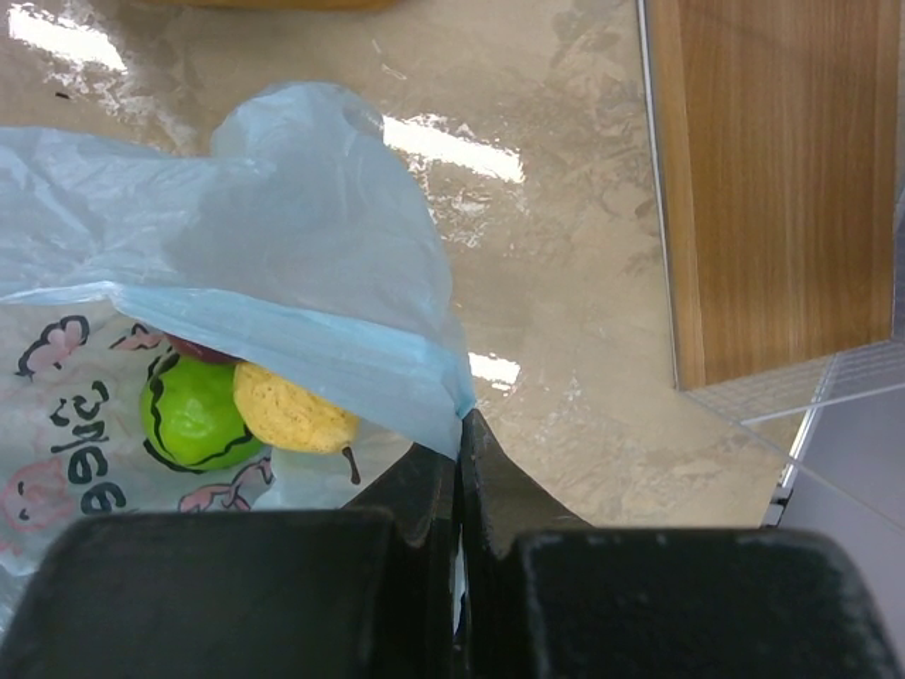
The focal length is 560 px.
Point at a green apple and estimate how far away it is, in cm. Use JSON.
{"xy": [195, 430], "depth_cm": 31.2}
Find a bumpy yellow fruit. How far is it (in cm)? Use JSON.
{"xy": [290, 418], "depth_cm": 28.7}
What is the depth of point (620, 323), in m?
0.435
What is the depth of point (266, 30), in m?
0.347
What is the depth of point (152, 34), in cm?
33.8
